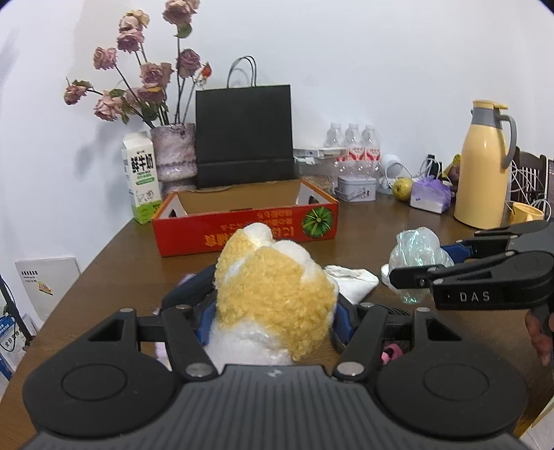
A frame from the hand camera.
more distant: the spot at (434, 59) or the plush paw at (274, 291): spot at (434, 59)
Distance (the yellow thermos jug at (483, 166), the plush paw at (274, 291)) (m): 0.612
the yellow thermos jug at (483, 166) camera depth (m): 0.441
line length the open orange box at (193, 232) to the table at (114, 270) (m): 0.164
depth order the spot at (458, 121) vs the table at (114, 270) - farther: spot at (458, 121)
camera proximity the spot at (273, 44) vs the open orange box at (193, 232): open orange box at (193, 232)
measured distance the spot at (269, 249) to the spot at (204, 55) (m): 0.765
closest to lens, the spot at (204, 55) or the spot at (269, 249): spot at (269, 249)
